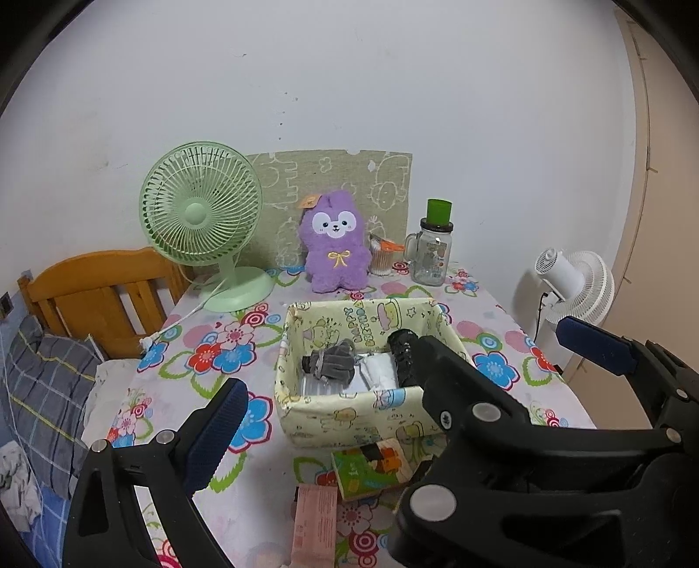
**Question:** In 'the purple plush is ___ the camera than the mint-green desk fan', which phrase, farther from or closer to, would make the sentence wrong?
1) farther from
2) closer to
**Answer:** 2) closer to

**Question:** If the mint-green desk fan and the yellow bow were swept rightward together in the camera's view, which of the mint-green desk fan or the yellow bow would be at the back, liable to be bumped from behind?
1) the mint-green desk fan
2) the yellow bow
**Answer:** 1) the mint-green desk fan

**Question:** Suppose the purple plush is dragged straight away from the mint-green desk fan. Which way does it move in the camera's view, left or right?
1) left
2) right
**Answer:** 2) right

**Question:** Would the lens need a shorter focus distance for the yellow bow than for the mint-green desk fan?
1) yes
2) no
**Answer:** 2) no

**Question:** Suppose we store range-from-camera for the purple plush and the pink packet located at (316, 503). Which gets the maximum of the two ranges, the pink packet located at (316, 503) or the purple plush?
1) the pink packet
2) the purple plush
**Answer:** 2) the purple plush

